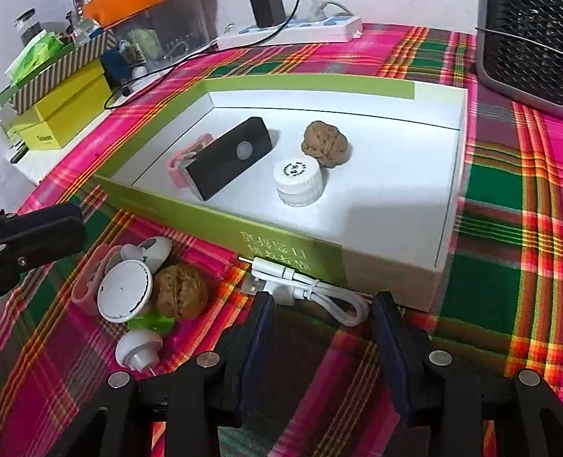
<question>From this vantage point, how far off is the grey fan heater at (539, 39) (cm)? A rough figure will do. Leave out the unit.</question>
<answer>14</answer>
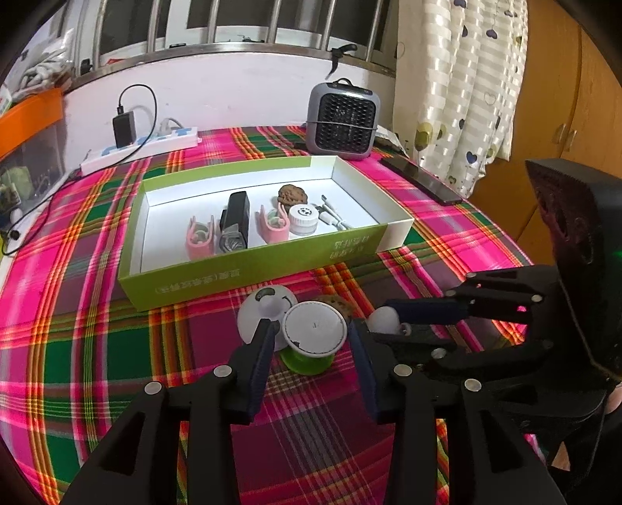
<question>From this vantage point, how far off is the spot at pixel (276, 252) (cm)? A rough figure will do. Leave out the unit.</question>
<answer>16</answer>
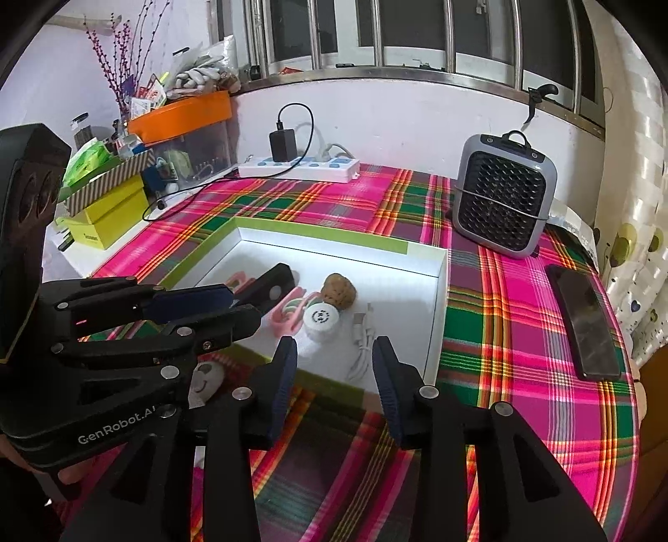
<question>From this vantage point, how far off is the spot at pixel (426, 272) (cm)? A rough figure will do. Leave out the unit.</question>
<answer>24</answer>
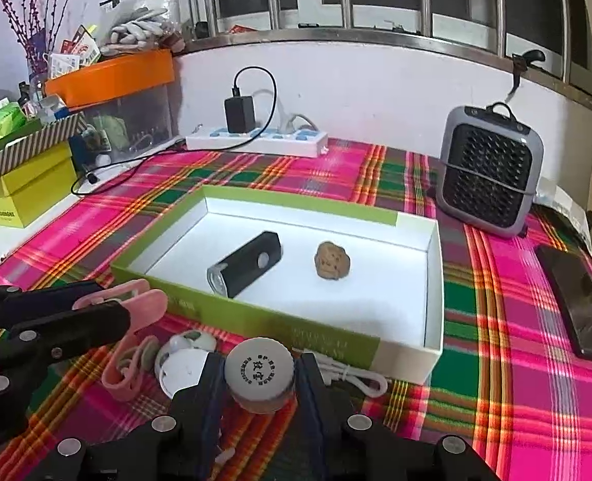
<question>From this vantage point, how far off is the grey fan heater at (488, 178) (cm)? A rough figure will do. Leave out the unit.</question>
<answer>29</answer>
